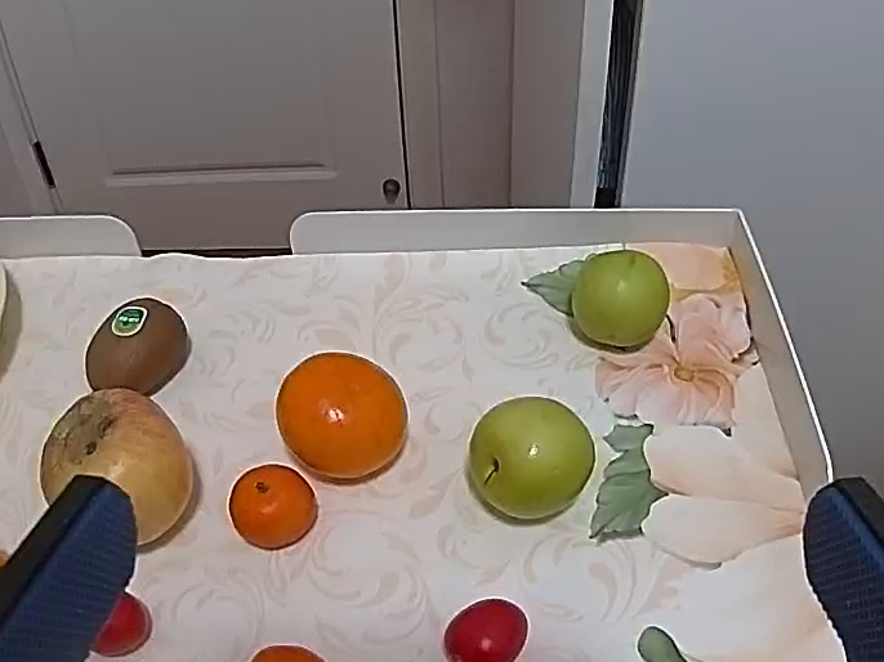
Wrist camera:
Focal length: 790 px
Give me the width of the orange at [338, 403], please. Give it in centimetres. 6.1 centimetres
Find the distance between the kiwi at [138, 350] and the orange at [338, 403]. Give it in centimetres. 12.1 centimetres
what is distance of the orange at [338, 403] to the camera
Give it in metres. 0.339 metres
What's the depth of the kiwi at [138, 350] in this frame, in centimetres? 38.1 centimetres
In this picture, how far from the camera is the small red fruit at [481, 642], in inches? 10.8 inches
